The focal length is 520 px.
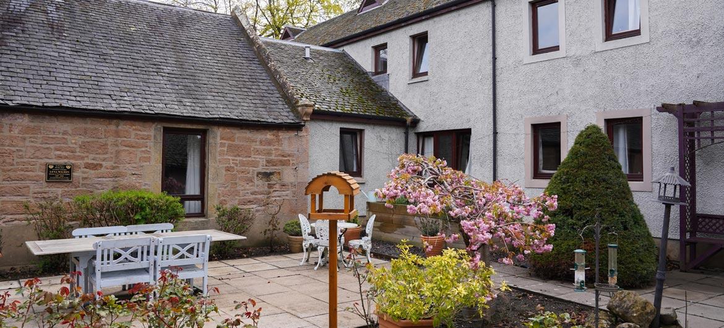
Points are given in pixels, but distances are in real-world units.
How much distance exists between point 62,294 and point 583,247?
6.63 meters

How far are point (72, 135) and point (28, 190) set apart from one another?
1157mm

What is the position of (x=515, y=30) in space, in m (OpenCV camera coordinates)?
(3.38, -2.93, 11.32)

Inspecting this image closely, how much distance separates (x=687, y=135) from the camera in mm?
8562

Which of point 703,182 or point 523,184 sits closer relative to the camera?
point 703,182

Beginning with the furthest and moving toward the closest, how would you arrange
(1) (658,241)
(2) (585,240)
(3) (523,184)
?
(3) (523,184)
(1) (658,241)
(2) (585,240)

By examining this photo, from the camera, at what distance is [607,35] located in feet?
32.7

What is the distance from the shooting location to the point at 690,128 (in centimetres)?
820

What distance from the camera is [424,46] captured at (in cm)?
1402

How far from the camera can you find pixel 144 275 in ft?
20.0

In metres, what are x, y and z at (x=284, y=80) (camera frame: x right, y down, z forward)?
(-1.82, -1.96, 12.17)

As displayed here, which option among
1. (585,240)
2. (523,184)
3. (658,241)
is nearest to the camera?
(585,240)

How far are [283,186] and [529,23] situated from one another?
21.2 feet

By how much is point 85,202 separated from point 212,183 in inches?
99.9

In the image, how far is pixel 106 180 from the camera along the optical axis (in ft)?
31.1

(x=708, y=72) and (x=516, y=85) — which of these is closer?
(x=708, y=72)

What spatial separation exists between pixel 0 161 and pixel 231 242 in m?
4.16

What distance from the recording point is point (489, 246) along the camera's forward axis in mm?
6496

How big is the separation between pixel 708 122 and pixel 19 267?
11.8 metres

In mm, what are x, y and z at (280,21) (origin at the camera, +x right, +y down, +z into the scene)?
(-4271, -7486, 27062)

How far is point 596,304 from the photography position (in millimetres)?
4629

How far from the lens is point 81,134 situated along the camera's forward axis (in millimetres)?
9250
